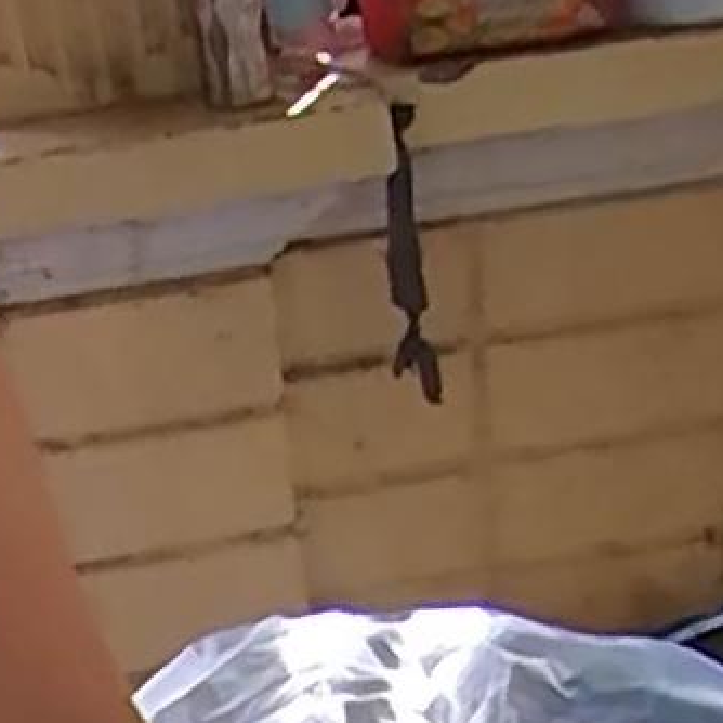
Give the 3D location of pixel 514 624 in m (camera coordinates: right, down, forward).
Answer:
(0.087, 0.151, 0.836)

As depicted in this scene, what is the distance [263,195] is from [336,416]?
355mm

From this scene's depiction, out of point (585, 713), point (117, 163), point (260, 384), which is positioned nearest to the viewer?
point (585, 713)

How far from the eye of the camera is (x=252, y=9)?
1278 millimetres

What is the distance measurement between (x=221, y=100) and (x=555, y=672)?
2.241ft

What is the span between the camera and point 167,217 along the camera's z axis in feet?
4.309

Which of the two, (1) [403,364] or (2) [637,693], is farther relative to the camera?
(1) [403,364]

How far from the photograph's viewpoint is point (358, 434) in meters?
1.549

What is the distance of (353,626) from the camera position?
835 millimetres

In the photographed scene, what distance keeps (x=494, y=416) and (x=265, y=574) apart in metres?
0.350

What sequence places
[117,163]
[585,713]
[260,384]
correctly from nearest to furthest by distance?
[585,713] < [117,163] < [260,384]

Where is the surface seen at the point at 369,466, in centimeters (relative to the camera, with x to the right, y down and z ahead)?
(0.8, 11.3, 156.1)

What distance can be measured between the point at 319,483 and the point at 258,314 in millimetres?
233

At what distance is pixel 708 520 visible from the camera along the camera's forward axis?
1753mm

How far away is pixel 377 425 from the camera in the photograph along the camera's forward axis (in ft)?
5.029

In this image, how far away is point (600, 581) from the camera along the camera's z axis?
1.800 metres

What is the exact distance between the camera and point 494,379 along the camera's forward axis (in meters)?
1.661

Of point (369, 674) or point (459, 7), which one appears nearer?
point (369, 674)

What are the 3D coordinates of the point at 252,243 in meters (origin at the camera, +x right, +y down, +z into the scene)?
(-0.105, -0.113, 1.380)

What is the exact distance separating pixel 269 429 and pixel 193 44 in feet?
1.366

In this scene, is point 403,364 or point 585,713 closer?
point 585,713

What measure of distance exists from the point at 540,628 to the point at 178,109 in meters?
0.672

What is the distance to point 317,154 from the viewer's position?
1.284 m
